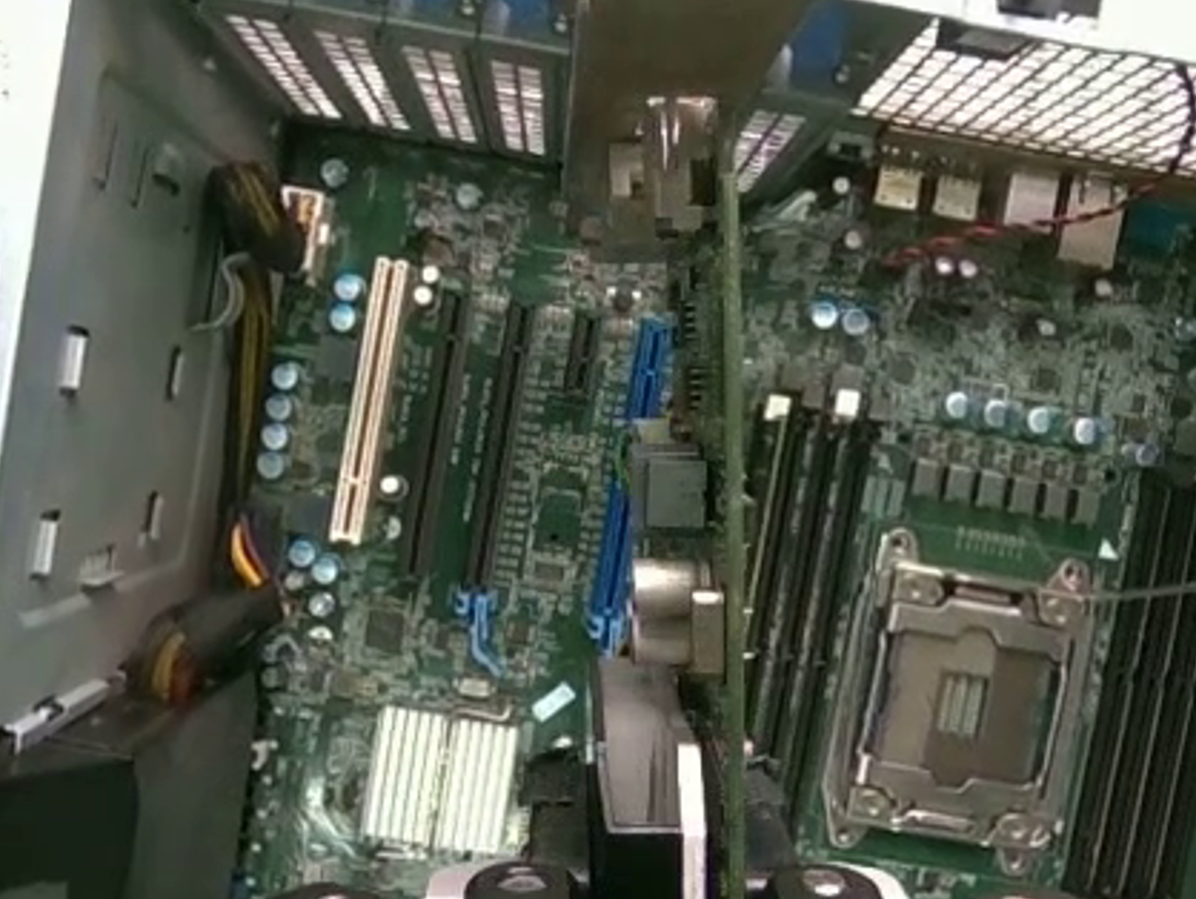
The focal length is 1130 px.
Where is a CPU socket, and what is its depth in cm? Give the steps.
Location: (965, 668)
Opposite edges: (937, 838), (980, 575)
Apparent size = √((980 − 937)² + (838 − 575)²) = 266 px
Physical size ≈ 8.4 cm
Depth = focal length × physical size ÷ apparent size = 1130 × 8.4 ÷ 266 = 35.7 cm
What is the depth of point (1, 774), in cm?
21.5
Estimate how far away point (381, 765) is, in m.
0.345
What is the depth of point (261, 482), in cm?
34.6
